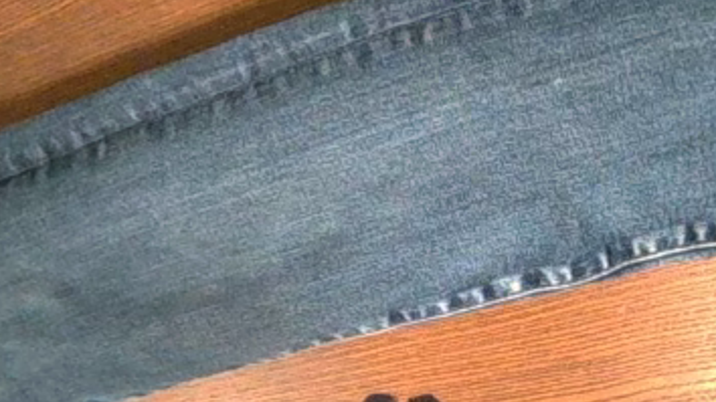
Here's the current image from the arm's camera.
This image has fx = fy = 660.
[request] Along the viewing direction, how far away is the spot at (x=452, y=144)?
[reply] About 26.7 centimeters
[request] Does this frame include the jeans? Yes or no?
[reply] Yes
